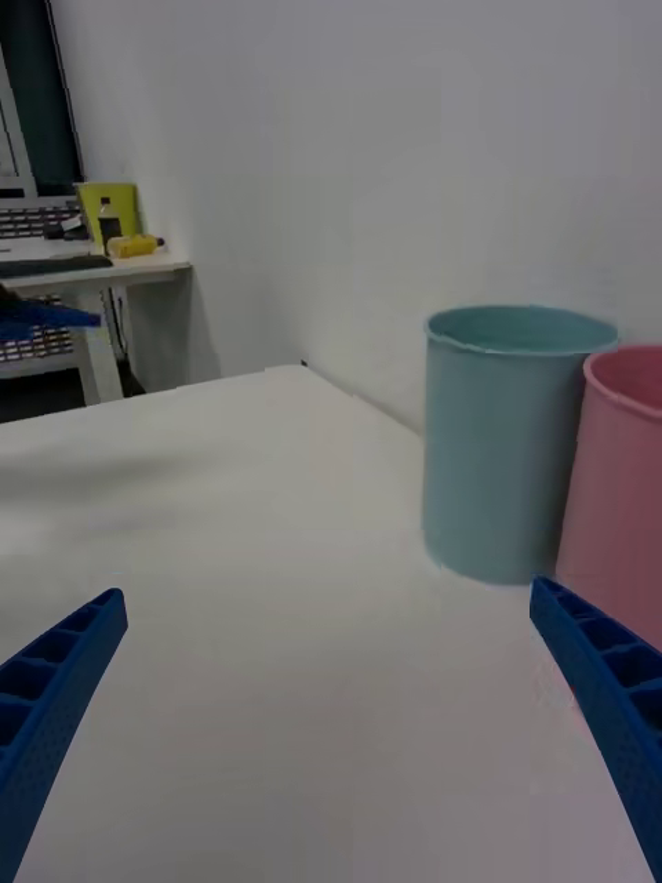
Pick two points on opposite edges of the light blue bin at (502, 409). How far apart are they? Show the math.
True span ≈ 26.6 cm
Opposite edges: (516, 583), (522, 307)
Span in the image = √((522 - 516)² + (583 - 307)²) = 276 px
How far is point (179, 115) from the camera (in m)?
1.419
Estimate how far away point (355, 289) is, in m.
0.876
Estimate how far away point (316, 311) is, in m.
1.012
